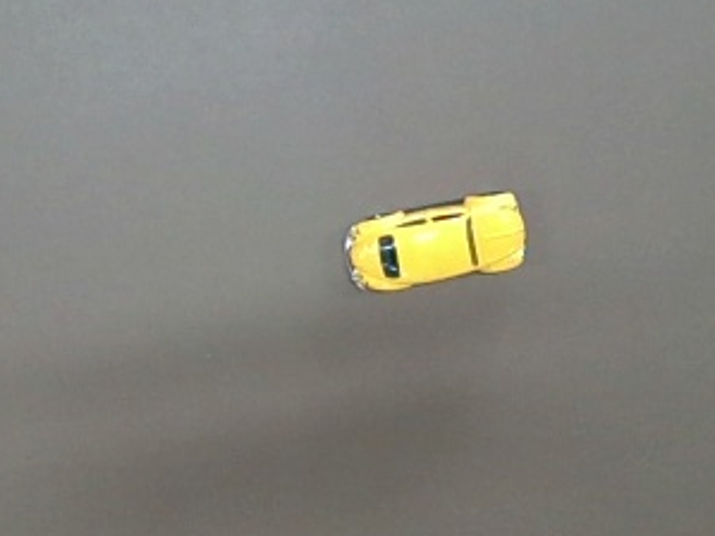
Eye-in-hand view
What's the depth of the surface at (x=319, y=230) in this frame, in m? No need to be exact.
0.58
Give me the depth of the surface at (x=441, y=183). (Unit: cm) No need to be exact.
58
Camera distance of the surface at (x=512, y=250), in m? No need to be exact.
0.57
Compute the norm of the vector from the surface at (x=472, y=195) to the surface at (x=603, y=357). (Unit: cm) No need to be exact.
13
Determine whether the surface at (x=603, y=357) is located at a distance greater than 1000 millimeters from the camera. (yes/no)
no
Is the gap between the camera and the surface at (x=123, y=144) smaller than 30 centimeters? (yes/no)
no
